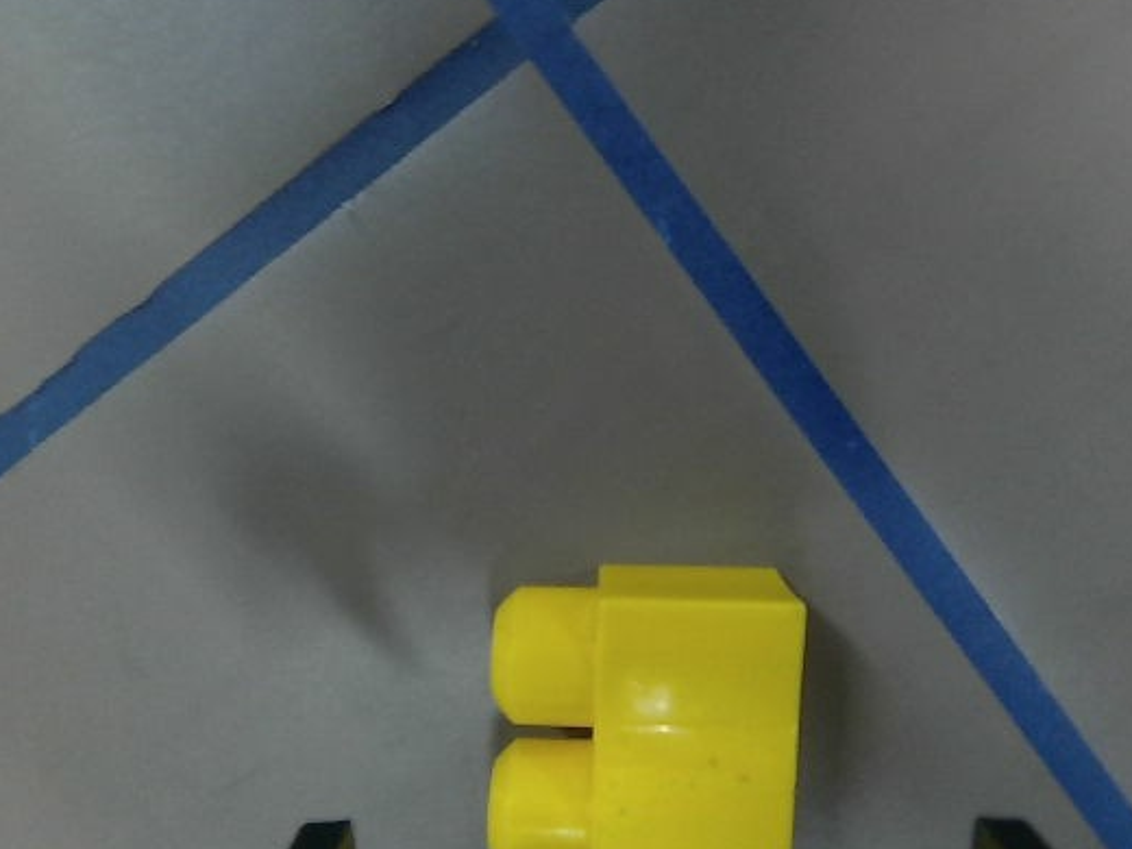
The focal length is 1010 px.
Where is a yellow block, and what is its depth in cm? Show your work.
Pixel: (665, 810)
Endpoints: (516, 740), (795, 748)
Size in the image = √((795 − 516)² + (748 − 740)²) = 279 px
True size ≈ 5.5 cm
Depth = focal length × true size / size in the image = 1010 × 5.5 / 279 = 19.9 cm
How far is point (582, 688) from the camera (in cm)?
19.0
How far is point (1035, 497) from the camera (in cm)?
20.8
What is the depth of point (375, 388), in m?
0.203
